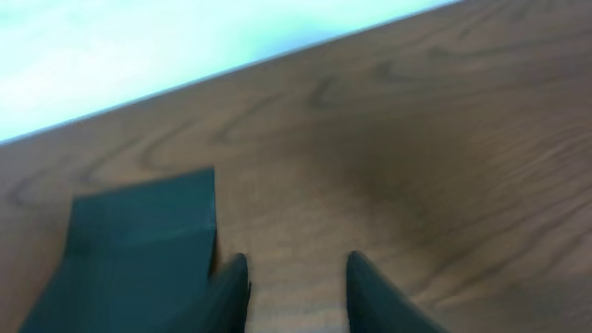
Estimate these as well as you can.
A string stretched from the surface at (x=94, y=136) to the surface at (x=82, y=264) would measure 18 cm.
The depth at the surface at (x=240, y=83) is 43 cm.
From the lens, the surface at (x=443, y=48) is about 39 cm away.
Of the surface at (x=94, y=136) and the surface at (x=299, y=159), the one sitting further away is the surface at (x=94, y=136).
The depth of the surface at (x=295, y=307) is 30 cm.
From where the picture was taken, the surface at (x=236, y=160) is about 38 cm away.
